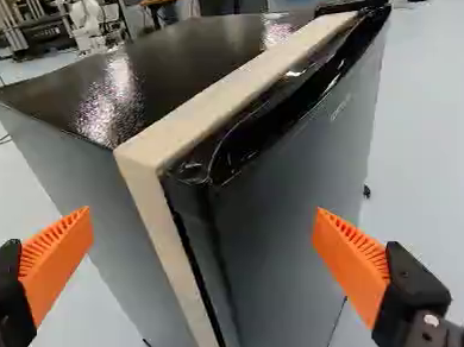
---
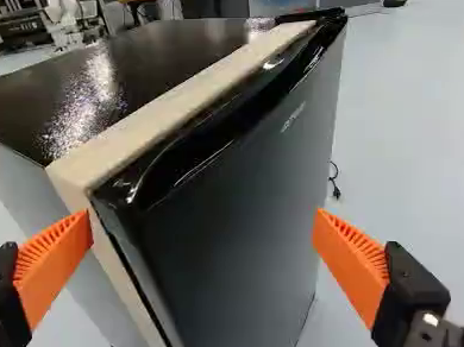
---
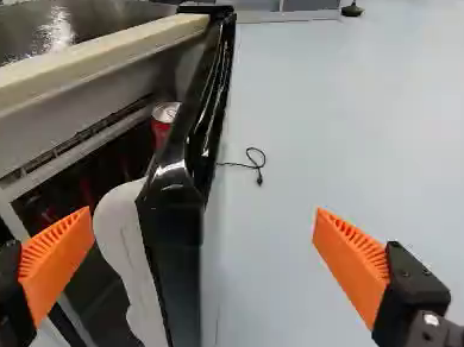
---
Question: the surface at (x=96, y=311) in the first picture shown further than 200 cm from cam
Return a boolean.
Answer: False

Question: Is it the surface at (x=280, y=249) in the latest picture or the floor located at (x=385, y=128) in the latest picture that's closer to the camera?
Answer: The surface at (x=280, y=249) in the latest picture.

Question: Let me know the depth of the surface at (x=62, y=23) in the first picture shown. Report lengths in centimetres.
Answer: 454 cm.

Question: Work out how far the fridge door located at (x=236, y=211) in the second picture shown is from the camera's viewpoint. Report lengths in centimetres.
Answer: 29 cm.

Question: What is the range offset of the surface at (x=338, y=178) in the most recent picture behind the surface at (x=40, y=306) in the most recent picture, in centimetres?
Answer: 129 cm.

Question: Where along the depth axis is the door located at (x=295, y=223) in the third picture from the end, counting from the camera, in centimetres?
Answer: 33 cm.

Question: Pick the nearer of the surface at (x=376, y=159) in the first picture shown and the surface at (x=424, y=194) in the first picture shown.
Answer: The surface at (x=424, y=194) in the first picture shown.

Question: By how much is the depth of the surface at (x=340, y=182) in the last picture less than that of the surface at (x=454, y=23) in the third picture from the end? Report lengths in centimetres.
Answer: 146 cm.

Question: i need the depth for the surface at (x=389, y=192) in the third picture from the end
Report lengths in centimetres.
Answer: 124 cm.

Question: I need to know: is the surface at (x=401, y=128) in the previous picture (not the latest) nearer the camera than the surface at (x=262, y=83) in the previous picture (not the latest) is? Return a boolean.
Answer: False

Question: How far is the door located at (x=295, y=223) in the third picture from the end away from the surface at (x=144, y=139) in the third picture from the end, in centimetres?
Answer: 20 cm.

